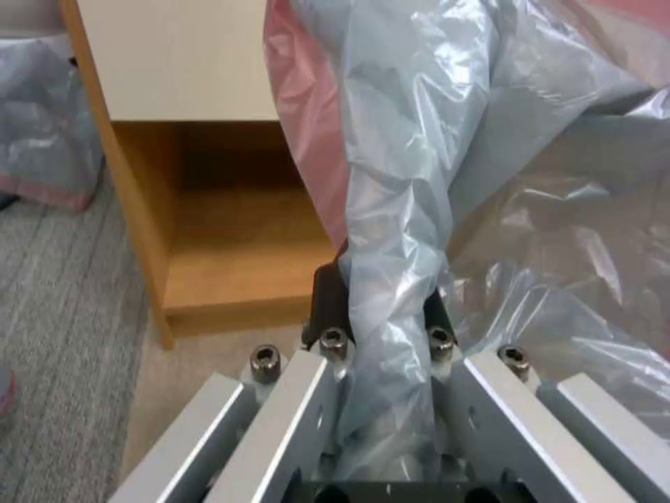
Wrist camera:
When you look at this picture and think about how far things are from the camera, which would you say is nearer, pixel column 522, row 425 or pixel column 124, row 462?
It's pixel column 522, row 425.

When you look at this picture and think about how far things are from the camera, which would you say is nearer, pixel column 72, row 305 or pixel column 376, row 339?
It's pixel column 376, row 339.

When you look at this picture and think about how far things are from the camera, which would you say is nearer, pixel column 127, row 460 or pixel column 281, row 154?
It's pixel column 127, row 460.

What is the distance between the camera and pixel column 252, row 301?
18.8 in from the camera.

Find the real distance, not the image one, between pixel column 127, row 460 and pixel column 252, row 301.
Estimated: 8.1 in.

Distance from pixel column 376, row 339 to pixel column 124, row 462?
Around 17.4 in, point to point.

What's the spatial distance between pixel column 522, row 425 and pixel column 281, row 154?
approx 25.7 in

